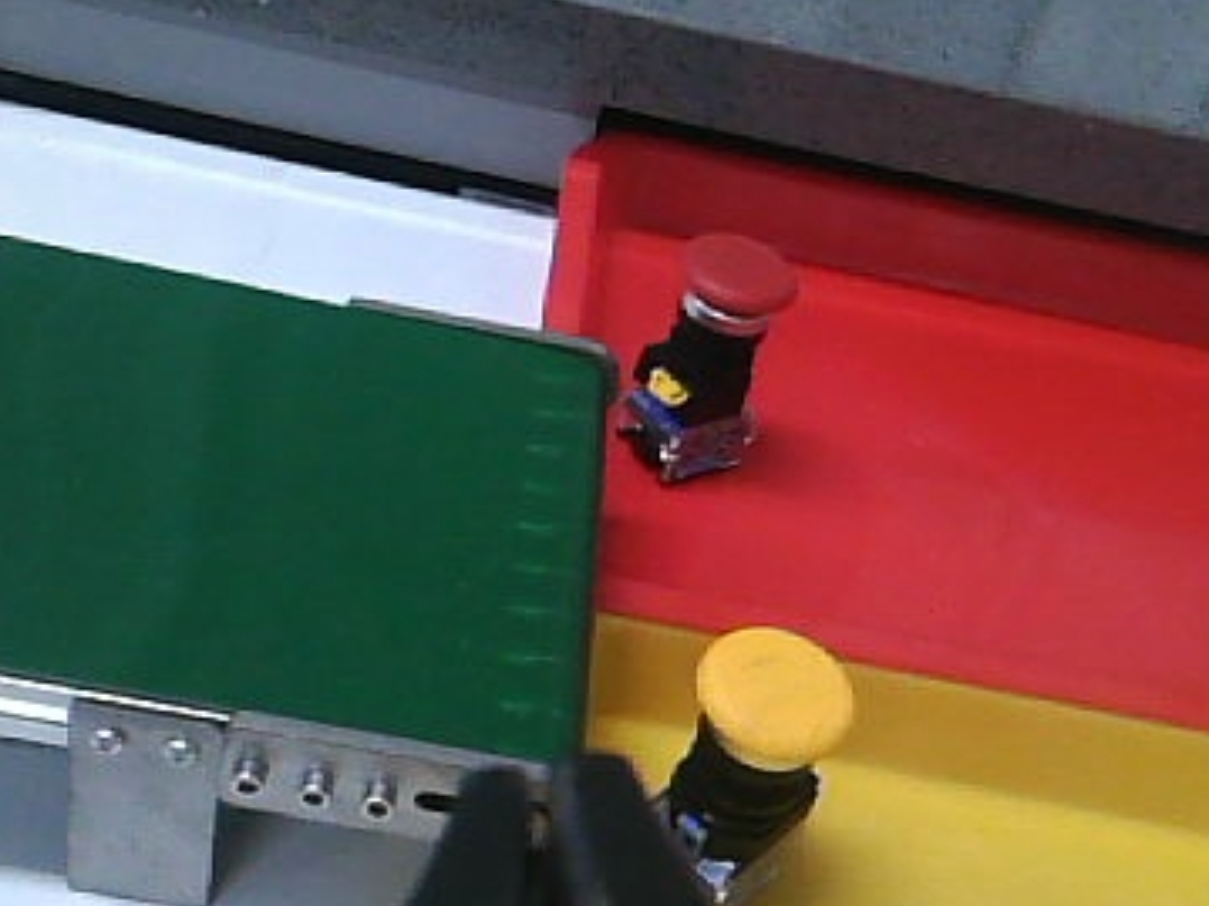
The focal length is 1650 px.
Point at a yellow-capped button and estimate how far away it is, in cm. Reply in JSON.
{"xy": [772, 695], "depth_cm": 38.2}
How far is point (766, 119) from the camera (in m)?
0.606
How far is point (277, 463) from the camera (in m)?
0.415
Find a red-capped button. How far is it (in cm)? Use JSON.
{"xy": [742, 277], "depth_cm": 50.3}
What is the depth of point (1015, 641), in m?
0.513
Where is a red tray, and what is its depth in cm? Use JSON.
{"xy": [1072, 463], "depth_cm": 58.7}
